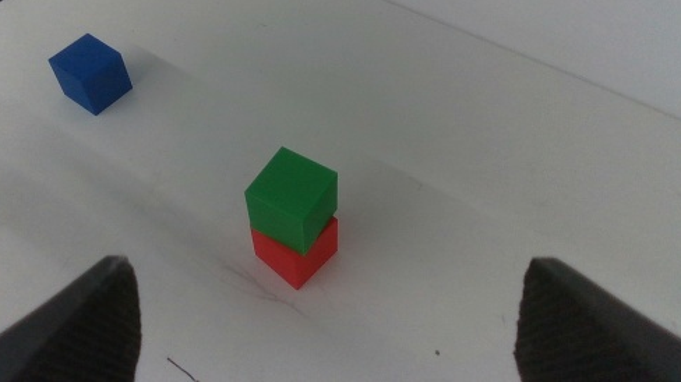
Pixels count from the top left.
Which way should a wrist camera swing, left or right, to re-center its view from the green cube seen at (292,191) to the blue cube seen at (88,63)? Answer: Left.
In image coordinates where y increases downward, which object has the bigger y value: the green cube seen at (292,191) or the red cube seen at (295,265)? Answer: The red cube.
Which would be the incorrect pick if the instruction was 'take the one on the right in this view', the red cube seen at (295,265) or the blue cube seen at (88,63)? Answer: The blue cube.
